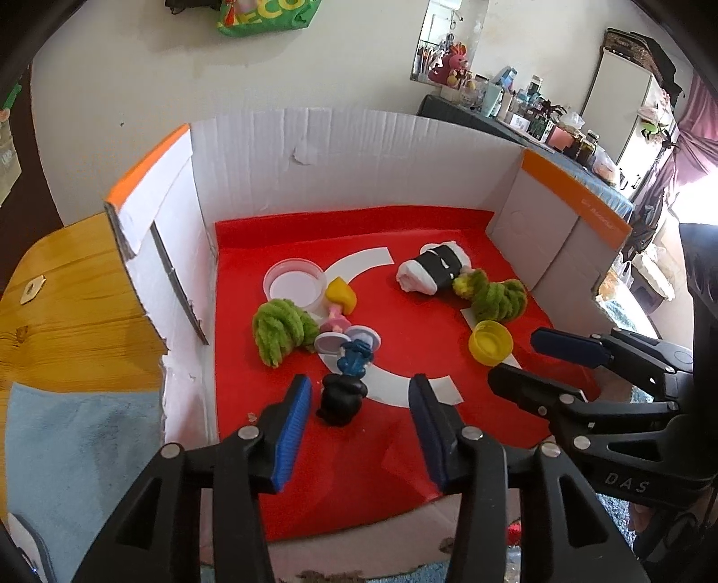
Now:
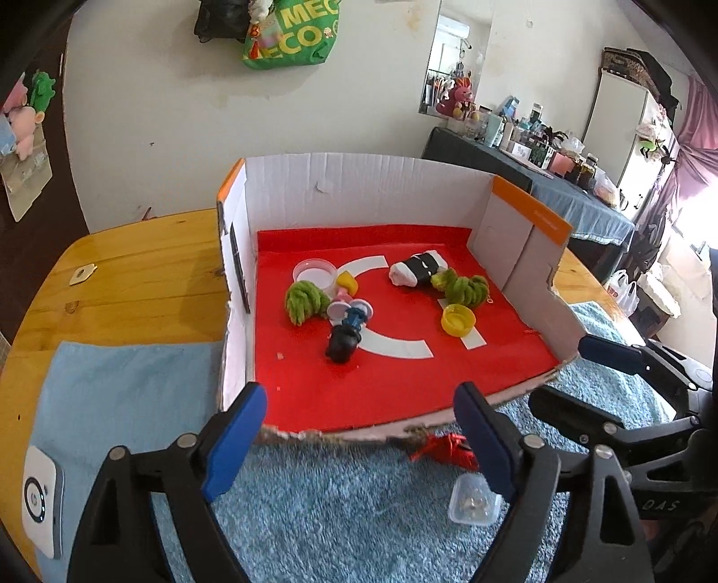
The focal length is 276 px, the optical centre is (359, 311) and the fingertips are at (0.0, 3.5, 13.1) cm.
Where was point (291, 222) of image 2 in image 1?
[260, 206]
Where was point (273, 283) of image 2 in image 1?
[239, 296]
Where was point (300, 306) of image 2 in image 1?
[274, 342]
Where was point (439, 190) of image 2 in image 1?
[458, 161]
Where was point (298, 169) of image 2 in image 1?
[267, 131]
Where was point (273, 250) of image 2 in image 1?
[238, 247]
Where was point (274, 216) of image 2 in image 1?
[236, 199]
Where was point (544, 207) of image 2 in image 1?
[596, 196]
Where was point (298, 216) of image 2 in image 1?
[269, 197]
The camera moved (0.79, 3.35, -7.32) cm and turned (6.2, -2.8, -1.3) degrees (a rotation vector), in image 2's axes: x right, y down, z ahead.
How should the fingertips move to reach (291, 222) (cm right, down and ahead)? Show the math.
In image 1: (260, 206)
Lens distortion: too large to triangulate
Depth ≈ 26.7 cm
Right of the camera ≈ -7.0 cm
Down from the camera ≈ -9.1 cm
From the fingertips = (right, down, depth) - fingertips = (-7.0, -9.1, 26.7) - (0.0, 3.5, 13.1) = (-7.0, -12.6, 13.6) cm
Would the fingertips close on that exact spot? no
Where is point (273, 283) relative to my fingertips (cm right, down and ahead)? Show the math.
In image 1: (239, 296)
Lens distortion: small
With the camera's turn undone = (239, 296) rotated by (-6.2, 2.8, 1.3) degrees = (255, 323)
Parallax in y = 323 - 283 = 40 px
Pixels from centre = 323 - 311 = 12 px
Depth = (focal length × move down - pixels from centre × move ahead) / parallax = (276 × 3.35 - 12 × (-7.32)) / 40 = (924.6 - (-87.84)) / 40 = 1012.44 / 40 = 25.3 cm
Right of the camera ≈ -8.2 cm
Down from the camera ≈ -2.6 cm
From the fingertips = (right, down, depth) - fingertips = (-8.2, -2.6, 25.3) - (0.0, 3.5, 13.1) = (-8.2, -6.1, 12.2) cm
Would the fingertips close on that exact spot? no
